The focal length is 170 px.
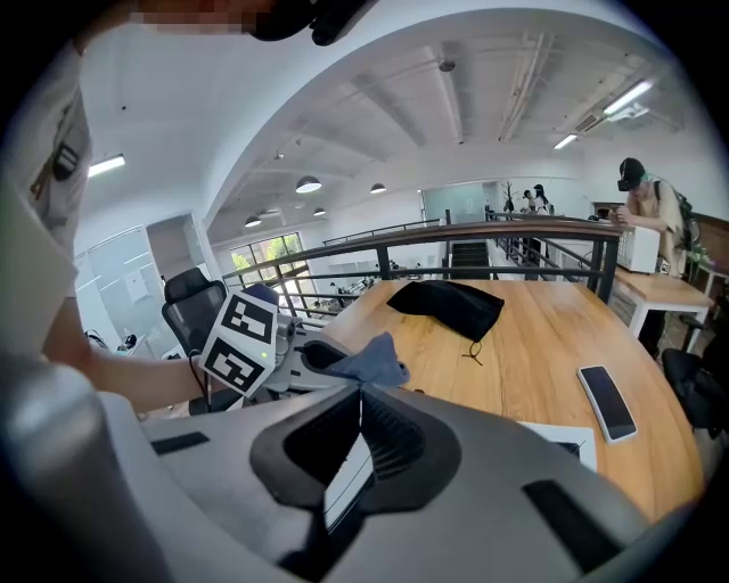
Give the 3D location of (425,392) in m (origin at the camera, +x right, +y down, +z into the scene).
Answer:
(0.114, 0.177, 0.292)

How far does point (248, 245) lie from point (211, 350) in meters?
6.85

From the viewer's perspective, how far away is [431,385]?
0.993 feet

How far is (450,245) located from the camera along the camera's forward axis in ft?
17.30

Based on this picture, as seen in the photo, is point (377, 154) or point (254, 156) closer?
point (254, 156)

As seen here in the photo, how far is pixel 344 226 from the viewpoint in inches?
264.91

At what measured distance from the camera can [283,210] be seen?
17.377 feet

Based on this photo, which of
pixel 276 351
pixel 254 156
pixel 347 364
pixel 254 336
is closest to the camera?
pixel 254 336

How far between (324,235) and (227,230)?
12.681 ft

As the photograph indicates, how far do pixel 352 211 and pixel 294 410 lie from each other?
7187mm

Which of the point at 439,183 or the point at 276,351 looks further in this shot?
the point at 439,183

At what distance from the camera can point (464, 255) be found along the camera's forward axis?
4925 mm

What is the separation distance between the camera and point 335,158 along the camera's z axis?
409.3 centimetres

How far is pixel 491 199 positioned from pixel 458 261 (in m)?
2.62

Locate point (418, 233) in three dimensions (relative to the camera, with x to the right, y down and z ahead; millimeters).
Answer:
(276, -335, 834)

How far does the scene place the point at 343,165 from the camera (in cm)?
465.0

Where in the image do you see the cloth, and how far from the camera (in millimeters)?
(370, 362), 205 millimeters

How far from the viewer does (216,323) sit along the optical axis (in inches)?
4.84
